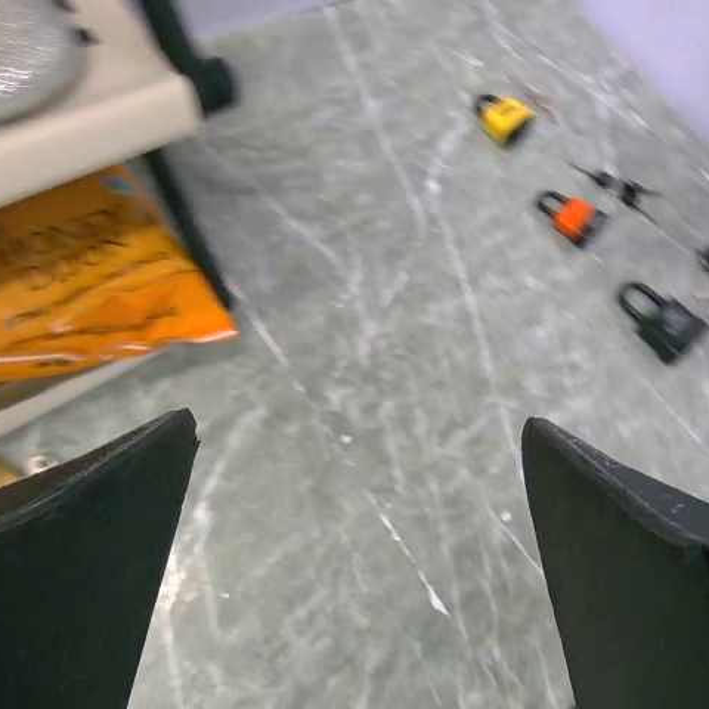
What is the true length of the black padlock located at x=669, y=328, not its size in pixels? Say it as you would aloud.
eighty-nine millimetres
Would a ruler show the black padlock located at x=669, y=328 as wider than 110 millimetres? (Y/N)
N
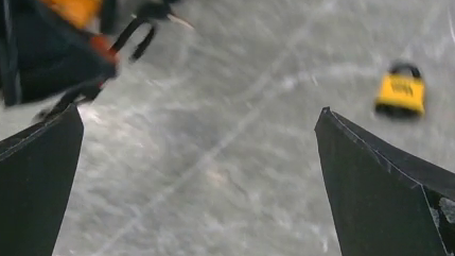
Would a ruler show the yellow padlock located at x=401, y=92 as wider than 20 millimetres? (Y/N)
Y
